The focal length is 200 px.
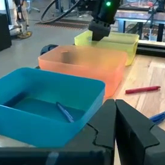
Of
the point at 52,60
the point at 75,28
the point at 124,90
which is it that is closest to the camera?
the point at 124,90

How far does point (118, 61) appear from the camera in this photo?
508mm

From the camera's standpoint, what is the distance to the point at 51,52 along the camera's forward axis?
0.499 metres

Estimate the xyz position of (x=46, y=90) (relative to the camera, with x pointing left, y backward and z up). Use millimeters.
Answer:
(72, -406, -17)

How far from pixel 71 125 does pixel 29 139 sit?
0.280ft

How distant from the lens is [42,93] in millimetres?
413

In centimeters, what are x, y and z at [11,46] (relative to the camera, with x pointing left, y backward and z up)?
(127.6, -363.2, 64.6)

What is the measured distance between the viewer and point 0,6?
426.2cm

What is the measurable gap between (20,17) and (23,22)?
0.116 meters

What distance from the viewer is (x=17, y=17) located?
454.4 cm

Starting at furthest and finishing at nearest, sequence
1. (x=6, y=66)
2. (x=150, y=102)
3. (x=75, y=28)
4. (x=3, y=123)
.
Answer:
(x=75, y=28)
(x=6, y=66)
(x=150, y=102)
(x=3, y=123)

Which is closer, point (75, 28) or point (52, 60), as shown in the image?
point (52, 60)

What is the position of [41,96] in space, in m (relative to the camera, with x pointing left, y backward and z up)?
(0.084, -0.416, -0.028)

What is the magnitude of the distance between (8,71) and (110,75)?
8.352 feet

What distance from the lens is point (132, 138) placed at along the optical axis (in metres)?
0.070

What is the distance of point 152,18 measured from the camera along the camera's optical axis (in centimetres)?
147.6

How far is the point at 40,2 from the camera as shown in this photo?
559.2 centimetres

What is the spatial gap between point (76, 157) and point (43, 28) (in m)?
5.141

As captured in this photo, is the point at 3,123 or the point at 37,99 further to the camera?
the point at 37,99

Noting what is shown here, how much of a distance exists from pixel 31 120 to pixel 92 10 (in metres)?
0.368

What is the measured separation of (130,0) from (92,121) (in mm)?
2067

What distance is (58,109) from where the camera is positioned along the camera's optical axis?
15.20 inches

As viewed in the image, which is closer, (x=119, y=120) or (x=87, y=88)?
(x=119, y=120)
